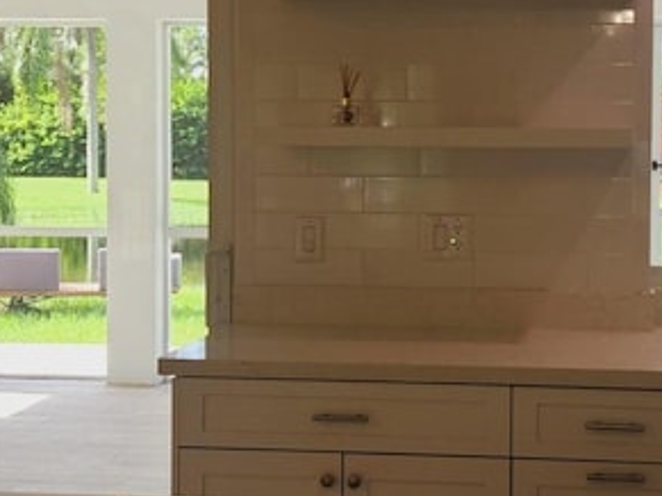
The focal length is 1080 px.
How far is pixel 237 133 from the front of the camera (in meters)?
3.01

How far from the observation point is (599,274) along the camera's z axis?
2849 mm

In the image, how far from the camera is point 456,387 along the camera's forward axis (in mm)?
2342

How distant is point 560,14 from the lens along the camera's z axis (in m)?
2.80

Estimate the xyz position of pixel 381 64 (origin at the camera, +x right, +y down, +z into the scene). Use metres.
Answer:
(0.14, -0.50, 2.91)

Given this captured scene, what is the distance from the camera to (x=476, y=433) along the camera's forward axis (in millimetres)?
2331

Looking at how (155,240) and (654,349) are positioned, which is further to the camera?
(155,240)

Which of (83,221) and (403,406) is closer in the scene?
(403,406)

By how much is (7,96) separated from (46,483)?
1.14m

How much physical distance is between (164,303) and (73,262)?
286 mm

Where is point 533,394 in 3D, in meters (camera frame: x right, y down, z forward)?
(0.44, 0.32, 2.31)

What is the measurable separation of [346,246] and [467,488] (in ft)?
2.79

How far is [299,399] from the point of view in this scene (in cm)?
241

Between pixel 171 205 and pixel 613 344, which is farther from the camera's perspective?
pixel 171 205

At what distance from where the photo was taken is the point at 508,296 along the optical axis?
2.88m

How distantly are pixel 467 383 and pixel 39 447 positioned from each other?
5.09 feet

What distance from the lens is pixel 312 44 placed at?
294 centimetres

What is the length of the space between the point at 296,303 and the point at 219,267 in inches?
9.5

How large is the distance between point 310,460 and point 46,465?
1.21 m

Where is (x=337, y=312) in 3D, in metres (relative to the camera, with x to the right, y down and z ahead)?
(0.02, 0.18, 2.96)

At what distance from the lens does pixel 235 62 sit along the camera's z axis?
3.00 meters
